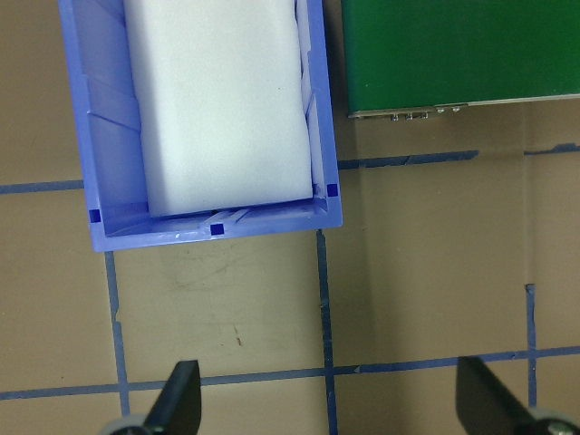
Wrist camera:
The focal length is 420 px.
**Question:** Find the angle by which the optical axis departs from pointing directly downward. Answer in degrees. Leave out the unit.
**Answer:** 5

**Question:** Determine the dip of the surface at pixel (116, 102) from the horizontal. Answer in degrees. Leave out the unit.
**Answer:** 89

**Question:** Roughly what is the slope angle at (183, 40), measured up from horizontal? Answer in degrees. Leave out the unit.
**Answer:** 1

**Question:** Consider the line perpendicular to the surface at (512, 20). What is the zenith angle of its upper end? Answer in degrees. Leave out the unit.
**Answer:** 0

